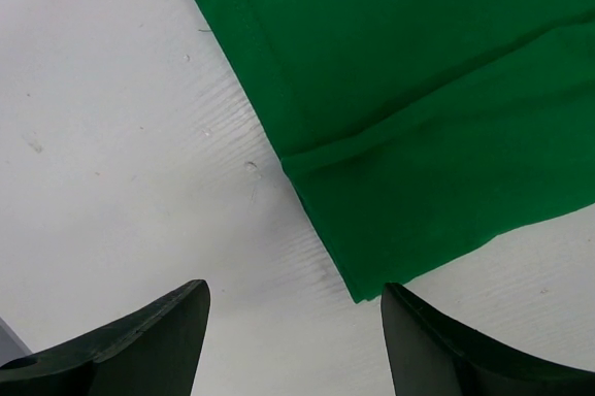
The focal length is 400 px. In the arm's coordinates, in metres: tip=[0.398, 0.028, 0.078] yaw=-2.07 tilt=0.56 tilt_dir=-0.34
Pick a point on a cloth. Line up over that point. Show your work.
Cloth: pixel (438, 121)
Spot straight below the gripper: (310, 239)
Gap right in the image: about 0.055 m
Gap up in the image: about 0.058 m
Image right, in the arm's axes = (cos(yaw), sin(yaw)) = (cos(-2.07), sin(-2.07)) = (-0.479, -0.878)
Image up, in the arm's axes = (-sin(yaw), cos(yaw)) = (0.878, -0.479)
Move = gap right * image right + gap up * image up = 0.055 * (-0.479, -0.878) + 0.058 * (0.878, -0.479) = (0.025, -0.076) m
Target = tip + move = (0.398, 0.028) + (0.025, -0.076) = (0.423, -0.048) m
Length of the move = sqrt(0.025^2 + (-0.076)^2) = 0.080 m
Lined up before the move (within 0.02 m)? 0.080 >= 0.02, so no
